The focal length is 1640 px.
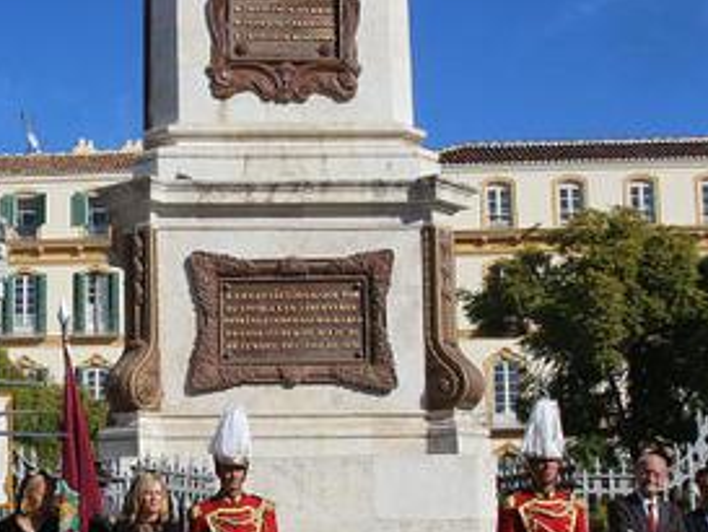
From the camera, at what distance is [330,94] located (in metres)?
14.7

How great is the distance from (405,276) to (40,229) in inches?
2286

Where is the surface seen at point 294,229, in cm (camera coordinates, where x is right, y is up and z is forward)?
(-51, 31, 1409)

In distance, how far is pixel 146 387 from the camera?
1344 cm

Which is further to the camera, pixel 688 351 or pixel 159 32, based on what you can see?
pixel 688 351

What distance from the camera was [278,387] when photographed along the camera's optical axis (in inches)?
544

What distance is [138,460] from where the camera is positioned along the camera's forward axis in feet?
41.1

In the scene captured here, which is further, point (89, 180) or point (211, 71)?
point (89, 180)

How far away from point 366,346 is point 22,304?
5646 cm

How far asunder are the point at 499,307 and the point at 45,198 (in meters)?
29.4

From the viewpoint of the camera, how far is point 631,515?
1187 centimetres

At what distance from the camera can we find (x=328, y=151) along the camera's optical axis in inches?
571

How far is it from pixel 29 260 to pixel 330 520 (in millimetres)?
56407

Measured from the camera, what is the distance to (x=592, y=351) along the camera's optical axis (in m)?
45.5

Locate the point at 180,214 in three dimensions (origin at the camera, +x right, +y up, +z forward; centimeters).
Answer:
(-147, 44, 1394)

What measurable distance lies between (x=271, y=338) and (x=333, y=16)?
3.03 m

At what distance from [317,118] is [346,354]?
2172 millimetres

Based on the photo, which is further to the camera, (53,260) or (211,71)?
(53,260)

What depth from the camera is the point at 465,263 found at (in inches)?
2772

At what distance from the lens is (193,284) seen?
45.4ft

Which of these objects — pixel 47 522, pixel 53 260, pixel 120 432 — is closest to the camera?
pixel 47 522

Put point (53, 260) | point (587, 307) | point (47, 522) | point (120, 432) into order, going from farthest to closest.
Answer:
point (53, 260) → point (587, 307) → point (120, 432) → point (47, 522)

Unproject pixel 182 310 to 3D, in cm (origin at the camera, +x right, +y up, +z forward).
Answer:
(-144, -37, 1381)
